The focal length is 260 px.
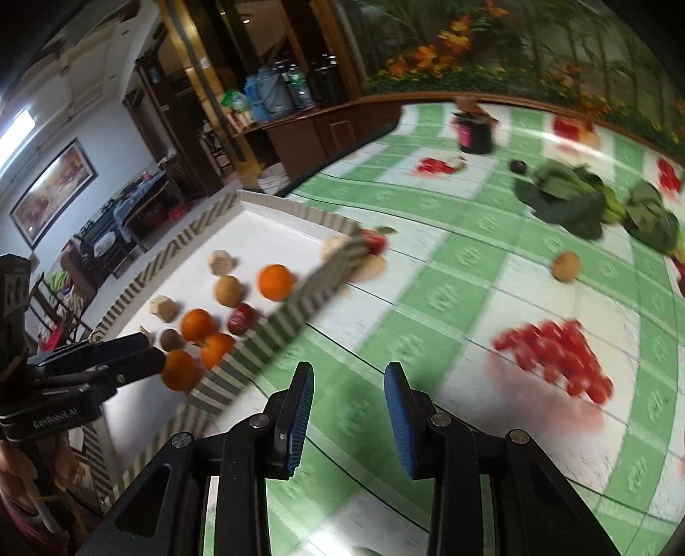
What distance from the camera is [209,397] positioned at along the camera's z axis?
0.502 ft

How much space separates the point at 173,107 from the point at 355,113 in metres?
2.957

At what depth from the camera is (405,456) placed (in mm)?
72

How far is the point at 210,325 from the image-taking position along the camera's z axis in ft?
0.678

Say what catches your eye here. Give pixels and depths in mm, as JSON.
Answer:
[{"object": "dark jar", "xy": [474, 133], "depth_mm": 286}, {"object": "green-and-white checked tablecloth", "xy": [428, 342], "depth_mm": 162}]

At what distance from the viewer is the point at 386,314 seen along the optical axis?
18.6 cm

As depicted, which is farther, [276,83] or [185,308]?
[276,83]

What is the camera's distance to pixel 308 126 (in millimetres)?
1152

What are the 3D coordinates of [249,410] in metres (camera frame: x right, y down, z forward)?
(-0.066, 0.074, 0.165)

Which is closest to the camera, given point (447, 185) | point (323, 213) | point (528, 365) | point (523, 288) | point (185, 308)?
point (528, 365)

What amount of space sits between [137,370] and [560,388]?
10.35 inches

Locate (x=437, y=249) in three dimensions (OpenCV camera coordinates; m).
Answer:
(0.079, -0.047, 0.211)

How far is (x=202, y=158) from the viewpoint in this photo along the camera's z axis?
2.838m

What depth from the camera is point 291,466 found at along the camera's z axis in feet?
0.218

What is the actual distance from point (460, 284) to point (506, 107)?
0.389 meters

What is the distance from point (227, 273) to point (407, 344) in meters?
0.199

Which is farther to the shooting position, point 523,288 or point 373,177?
point 373,177

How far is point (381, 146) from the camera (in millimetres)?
409
